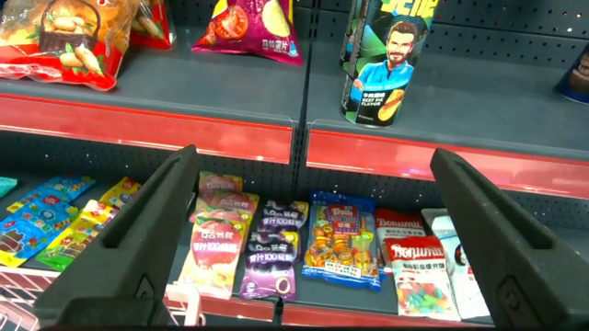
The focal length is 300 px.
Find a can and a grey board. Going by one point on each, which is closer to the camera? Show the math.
Can: at (391, 32), depth ≈ 26.7 cm
Grey board: at (481, 104), depth ≈ 39.2 cm
Comparison: 26.7 < 39.2
Closer to the camera: can
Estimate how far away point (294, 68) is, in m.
0.433
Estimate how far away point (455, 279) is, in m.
0.632
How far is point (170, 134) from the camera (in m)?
0.319
